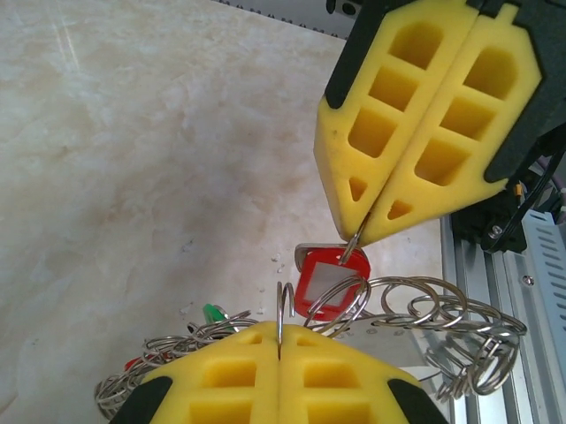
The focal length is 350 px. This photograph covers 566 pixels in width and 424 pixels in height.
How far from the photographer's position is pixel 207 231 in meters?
0.290

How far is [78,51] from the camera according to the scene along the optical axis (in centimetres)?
41.2

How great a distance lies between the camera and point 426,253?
317mm

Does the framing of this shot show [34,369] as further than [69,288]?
No

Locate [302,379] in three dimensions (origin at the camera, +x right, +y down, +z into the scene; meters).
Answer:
(0.005, 0.031, 0.065)

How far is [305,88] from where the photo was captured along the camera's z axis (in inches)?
17.55

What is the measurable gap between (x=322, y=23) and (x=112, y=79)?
39.3cm

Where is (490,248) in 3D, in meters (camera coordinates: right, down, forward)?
(0.199, 0.032, 0.322)

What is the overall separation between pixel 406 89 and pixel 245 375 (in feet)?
0.258

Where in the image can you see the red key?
[329, 284]

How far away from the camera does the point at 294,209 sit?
1.052 feet

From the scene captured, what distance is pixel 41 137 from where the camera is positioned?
322 millimetres

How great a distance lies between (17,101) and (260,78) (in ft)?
0.871

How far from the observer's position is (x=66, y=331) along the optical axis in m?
0.226

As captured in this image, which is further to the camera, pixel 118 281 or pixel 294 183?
pixel 294 183

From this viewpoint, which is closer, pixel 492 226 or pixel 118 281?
pixel 118 281

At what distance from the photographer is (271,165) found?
0.351 m

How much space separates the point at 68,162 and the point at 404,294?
1.031 ft
